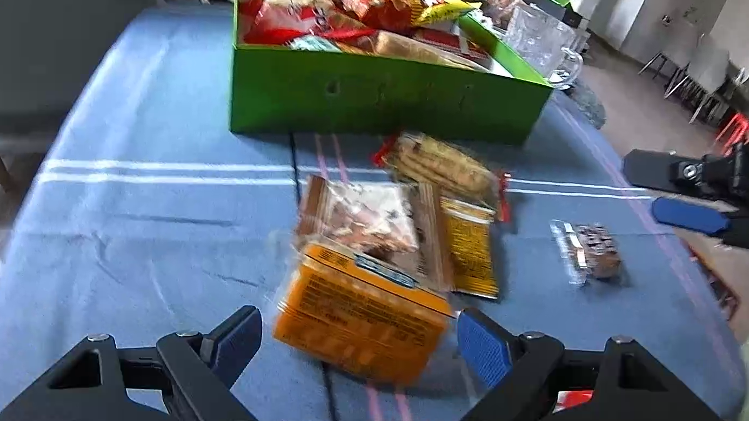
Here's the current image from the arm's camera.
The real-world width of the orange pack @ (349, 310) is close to 69mm.
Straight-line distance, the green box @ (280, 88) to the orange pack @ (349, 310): 175mm.
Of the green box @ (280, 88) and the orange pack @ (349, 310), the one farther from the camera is the green box.
